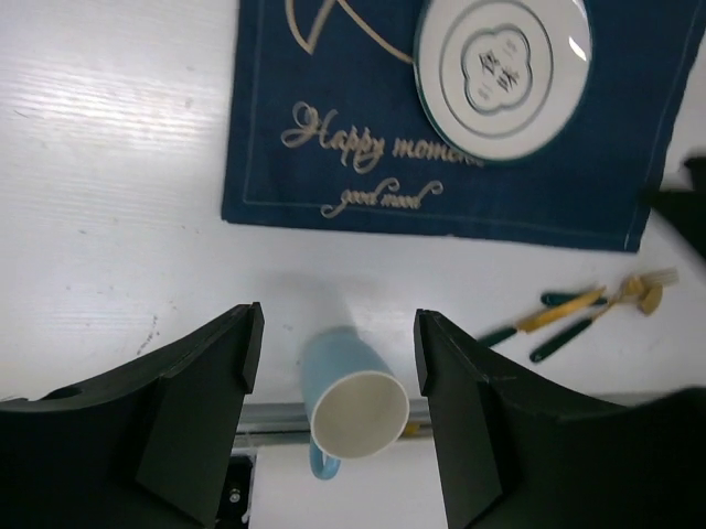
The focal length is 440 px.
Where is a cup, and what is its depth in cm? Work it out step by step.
Location: (356, 405)
Endpoints: (304, 407), (406, 395)
Apparent size = √((406 - 304)² + (407 - 395)²) = 103 px
True size ≈ 8.3 cm
Depth = focal length · true size / apparent size = 440 · 8.3 / 103 = 35.5 cm
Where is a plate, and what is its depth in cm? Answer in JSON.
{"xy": [501, 65], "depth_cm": 39.3}
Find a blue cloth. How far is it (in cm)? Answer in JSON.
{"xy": [388, 181], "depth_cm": 39.6}
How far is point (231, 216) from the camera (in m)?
0.369
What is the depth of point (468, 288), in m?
0.457
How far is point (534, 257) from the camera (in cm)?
46.8
